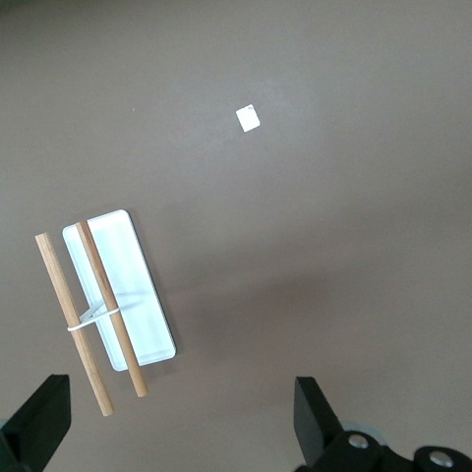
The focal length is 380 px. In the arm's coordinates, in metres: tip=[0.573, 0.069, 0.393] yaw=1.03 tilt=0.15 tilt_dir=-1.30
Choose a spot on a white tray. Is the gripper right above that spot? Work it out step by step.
White tray: pixel (113, 230)
Going straight down, the gripper lands at: (229, 229)
Offset right in the image ≈ -0.170 m
Offset up in the image ≈ -0.001 m
Image right, in the arm's axes = (cos(yaw), sin(yaw)) = (cos(1.03), sin(1.03)) = (0.515, 0.857)
Image up, in the arm's axes = (-sin(yaw), cos(yaw)) = (-0.857, 0.515)
Move = offset right × image right + offset up × image up = -0.170 × (0.515, 0.857) + (-0.001) × (-0.857, 0.515) = (-0.087, -0.146) m
Goal = tip + move = (0.573, 0.069) + (-0.087, -0.146) = (0.486, -0.077) m
Distance to move = √((-0.087)² + (-0.146)²) = 0.170 m
Lined up (within 0.02 m)? 0.170 ≥ 0.02, so no
